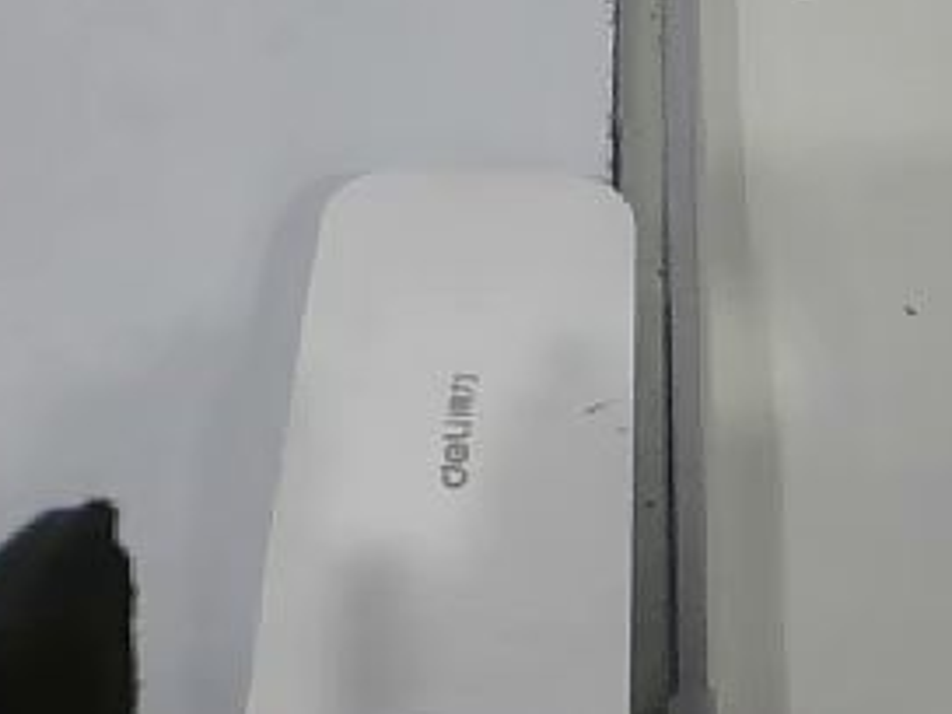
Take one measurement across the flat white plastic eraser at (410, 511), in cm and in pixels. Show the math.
Real size ≈ 6.0 cm
Edge pixels: (272, 506), (632, 520)
Size in pixels = sqrt((632 - 272)^2 + (520 - 506)^2) = 360 px
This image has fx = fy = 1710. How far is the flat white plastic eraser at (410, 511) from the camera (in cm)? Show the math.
Depth = focal length * real size / size in pixels = 1710 * 6.0 / 360 = 28.5 cm
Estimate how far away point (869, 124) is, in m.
0.387
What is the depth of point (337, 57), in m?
0.390
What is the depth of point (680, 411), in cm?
33.3
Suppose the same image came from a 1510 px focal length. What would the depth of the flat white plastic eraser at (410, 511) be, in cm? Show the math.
Depth = focal length * real size / size in pixels = 1510 * 6.0 / 360 = 25.2 cm
